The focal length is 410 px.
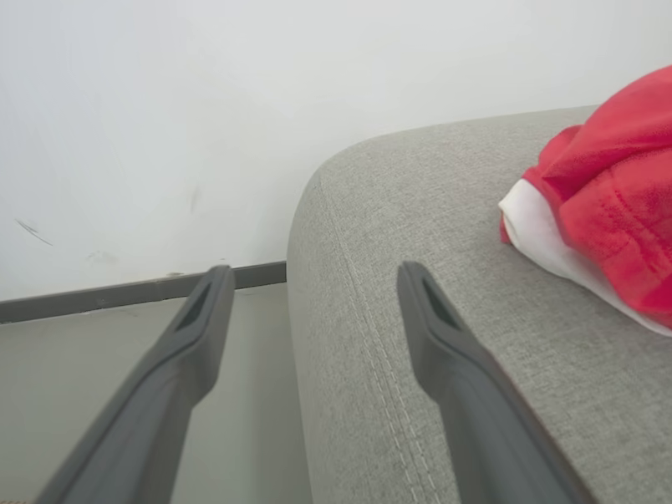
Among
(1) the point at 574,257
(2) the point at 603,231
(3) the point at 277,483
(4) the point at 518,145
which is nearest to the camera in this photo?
(2) the point at 603,231

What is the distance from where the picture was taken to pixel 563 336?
0.573 ft

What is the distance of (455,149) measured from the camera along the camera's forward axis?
33.0 centimetres

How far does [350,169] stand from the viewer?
349mm

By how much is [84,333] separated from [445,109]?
2.288 feet

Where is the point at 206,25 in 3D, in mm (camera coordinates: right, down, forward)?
(-166, -288, 514)

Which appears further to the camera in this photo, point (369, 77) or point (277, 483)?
point (369, 77)

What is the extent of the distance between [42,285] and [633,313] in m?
0.826

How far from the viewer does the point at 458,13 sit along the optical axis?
22.49 inches

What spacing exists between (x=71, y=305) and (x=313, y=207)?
1.998ft

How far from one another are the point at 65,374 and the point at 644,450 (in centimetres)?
71.3

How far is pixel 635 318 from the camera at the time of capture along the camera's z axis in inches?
6.72

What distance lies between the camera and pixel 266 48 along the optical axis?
54.5 cm

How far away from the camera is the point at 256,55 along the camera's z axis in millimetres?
549

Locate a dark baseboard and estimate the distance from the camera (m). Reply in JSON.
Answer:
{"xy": [51, 302], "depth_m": 0.703}

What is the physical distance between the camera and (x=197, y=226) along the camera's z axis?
2.248ft

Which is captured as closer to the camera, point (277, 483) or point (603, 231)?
point (603, 231)

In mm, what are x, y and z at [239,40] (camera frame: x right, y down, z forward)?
(-127, -276, 534)
